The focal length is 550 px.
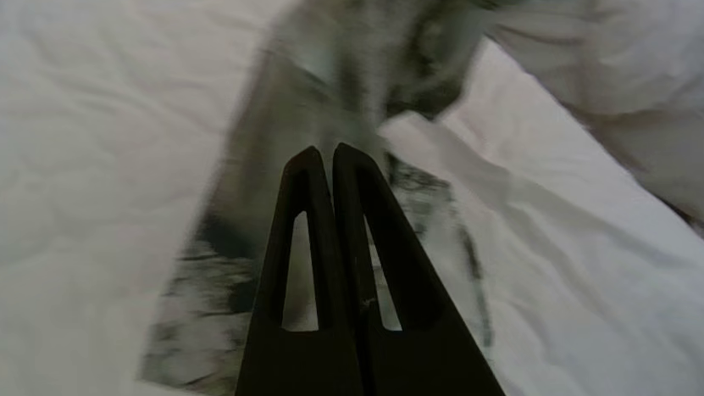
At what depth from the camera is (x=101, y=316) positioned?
37.7cm

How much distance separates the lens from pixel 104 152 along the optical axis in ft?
1.544

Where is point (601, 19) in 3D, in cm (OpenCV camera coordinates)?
(45.3, -33.0, 105.9)

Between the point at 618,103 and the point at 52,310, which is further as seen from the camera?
the point at 618,103

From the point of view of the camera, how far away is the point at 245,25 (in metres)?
0.639

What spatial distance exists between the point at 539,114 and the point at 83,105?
20.54 inches

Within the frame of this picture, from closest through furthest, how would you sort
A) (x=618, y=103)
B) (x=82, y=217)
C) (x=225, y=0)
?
(x=82, y=217) < (x=225, y=0) < (x=618, y=103)

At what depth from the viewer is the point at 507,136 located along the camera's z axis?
643 millimetres

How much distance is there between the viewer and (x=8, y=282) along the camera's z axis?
1.212ft

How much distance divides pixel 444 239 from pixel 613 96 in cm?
74.5

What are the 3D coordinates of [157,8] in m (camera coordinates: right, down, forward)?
(-0.229, -0.223, 0.611)

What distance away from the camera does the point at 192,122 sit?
52.5cm

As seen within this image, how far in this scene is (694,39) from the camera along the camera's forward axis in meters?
1.002

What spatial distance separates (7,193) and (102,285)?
0.119 m

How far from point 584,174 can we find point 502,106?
0.388 feet

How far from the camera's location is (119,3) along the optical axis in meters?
0.597

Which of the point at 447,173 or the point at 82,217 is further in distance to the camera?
the point at 447,173

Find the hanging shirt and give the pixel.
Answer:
(379, 30)
